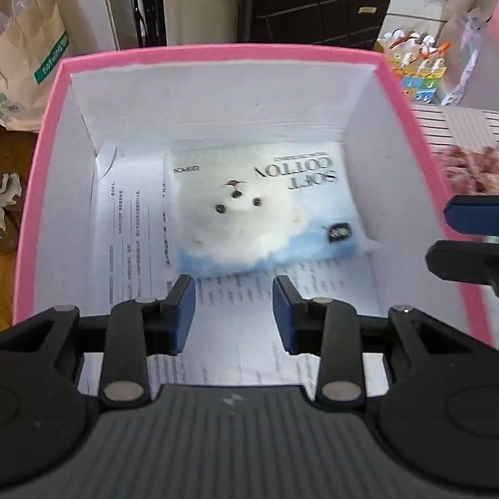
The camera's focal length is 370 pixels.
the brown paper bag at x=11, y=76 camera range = 761 mm.
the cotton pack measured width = 131 mm.
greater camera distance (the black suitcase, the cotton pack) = The black suitcase.
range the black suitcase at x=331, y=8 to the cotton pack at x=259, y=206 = 694 mm.
